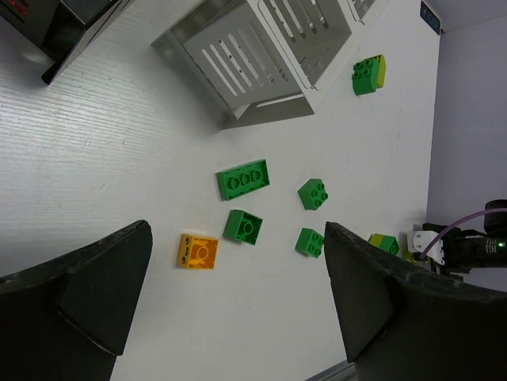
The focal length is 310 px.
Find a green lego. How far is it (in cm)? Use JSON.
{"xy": [240, 180], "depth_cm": 35.1}
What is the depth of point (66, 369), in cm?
8.3
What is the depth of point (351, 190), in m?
0.507
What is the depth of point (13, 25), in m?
0.218
